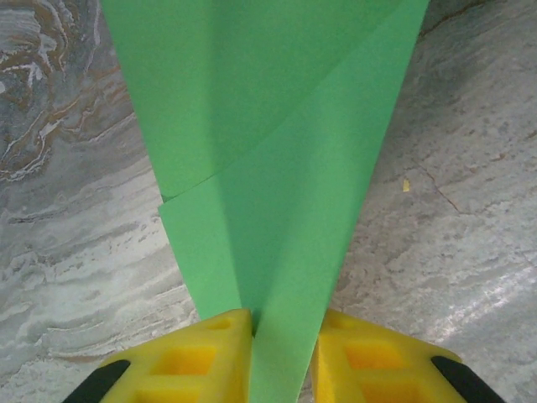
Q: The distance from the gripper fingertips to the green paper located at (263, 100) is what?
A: Around 6.8 centimetres to the green paper located at (263, 100).
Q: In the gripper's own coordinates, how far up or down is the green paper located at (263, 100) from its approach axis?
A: The up/down offset of the green paper located at (263, 100) from the tool axis, in gripper coordinates, is 5.6 centimetres up.
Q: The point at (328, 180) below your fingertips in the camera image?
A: No.
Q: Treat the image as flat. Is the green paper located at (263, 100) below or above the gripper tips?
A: In the image, the green paper located at (263, 100) is above the gripper tips.
